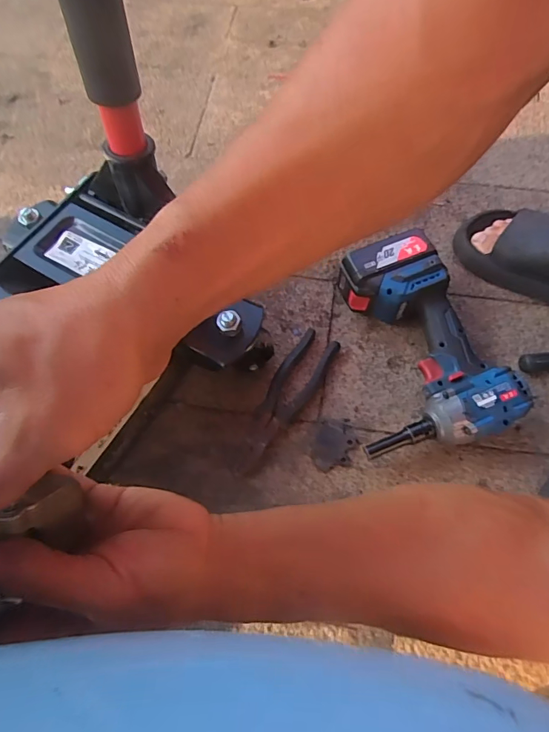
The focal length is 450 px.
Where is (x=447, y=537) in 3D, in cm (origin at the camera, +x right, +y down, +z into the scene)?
(9.6, 9.5, 24.8)

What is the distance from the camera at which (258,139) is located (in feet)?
0.586

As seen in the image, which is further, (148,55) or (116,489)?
(148,55)

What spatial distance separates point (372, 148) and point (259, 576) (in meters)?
0.210

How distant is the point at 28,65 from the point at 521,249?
860mm

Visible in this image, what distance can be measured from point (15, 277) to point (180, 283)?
1.178 feet

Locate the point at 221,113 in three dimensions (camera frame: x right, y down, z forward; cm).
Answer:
(-8.7, -41.4, 73.0)

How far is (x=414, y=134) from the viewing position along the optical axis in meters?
0.181

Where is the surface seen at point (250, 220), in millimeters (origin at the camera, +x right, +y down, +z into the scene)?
(-10, -58, 178)

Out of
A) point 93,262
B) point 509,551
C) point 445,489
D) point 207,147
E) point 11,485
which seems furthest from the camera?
point 207,147

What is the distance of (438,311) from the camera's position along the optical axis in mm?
521

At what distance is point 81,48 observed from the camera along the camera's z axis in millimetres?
341

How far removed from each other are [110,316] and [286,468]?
0.368 metres

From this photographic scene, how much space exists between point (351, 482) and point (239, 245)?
37.2cm

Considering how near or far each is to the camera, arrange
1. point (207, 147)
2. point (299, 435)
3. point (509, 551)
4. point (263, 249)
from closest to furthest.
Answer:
1. point (263, 249)
2. point (509, 551)
3. point (299, 435)
4. point (207, 147)

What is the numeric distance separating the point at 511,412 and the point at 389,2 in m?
0.402

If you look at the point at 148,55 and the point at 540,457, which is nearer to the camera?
the point at 540,457

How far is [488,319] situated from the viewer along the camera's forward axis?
57.0 cm

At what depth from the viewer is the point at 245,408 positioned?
0.541 meters

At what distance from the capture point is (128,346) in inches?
6.68

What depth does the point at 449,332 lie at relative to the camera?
0.511 m

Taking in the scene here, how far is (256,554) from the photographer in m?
0.238

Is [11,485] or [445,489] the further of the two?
[445,489]
